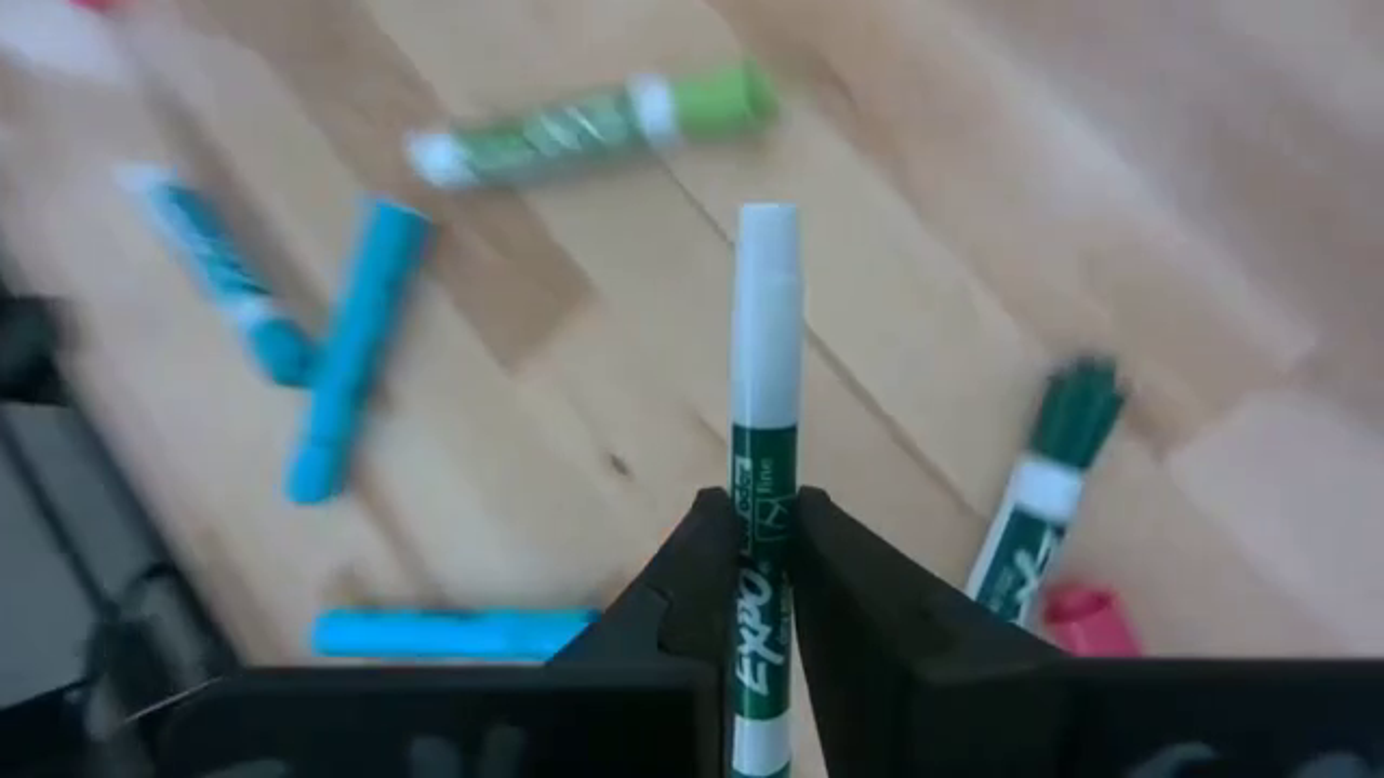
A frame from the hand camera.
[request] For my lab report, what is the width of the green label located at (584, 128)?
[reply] 1.7 centimeters
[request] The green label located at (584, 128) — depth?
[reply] 21.4 centimeters
